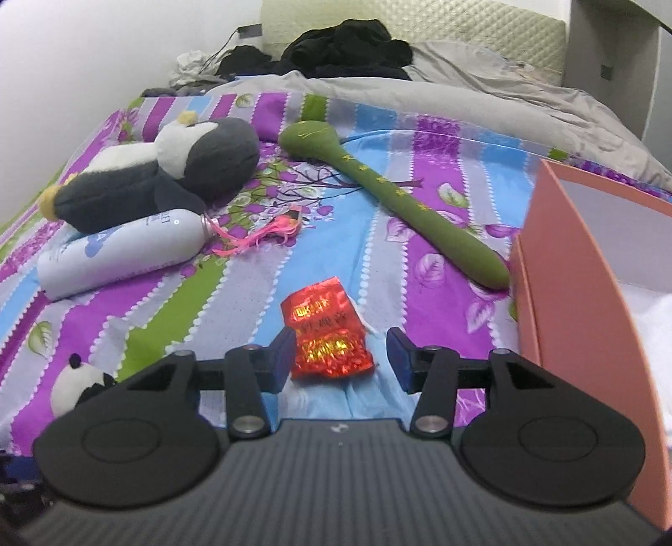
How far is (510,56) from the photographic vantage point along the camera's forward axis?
1.275 m

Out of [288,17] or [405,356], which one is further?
[288,17]

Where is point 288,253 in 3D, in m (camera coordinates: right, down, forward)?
(-0.052, -0.009, 0.309)

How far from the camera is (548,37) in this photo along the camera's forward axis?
1.129 meters

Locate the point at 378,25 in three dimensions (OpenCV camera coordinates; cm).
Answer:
(13.5, -83.0, 86.2)

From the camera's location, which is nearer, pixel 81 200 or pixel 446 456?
pixel 446 456

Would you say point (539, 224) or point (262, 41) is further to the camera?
point (262, 41)

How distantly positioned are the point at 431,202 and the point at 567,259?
222 millimetres

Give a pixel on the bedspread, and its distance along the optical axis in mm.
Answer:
(177, 311), 256 mm

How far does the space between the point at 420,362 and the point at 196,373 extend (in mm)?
74

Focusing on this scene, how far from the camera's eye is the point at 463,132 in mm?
482

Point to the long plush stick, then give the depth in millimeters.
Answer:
(399, 198), 350 millimeters

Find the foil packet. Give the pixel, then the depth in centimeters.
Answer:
[328,332], 21.1 centimeters

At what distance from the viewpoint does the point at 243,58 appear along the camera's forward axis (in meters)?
1.450

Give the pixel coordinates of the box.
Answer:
(580, 294)

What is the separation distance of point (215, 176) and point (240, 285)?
0.159 metres

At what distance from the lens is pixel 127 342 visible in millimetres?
211

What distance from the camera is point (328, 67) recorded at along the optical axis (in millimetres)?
797

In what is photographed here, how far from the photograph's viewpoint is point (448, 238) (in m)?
0.299

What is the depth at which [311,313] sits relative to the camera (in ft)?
0.762

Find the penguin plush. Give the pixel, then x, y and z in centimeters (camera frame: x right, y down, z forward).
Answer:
(160,177), at (-22.5, -10.6, 33.4)

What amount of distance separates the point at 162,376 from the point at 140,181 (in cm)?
33.4

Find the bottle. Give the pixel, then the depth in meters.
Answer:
(122, 248), 0.268 meters
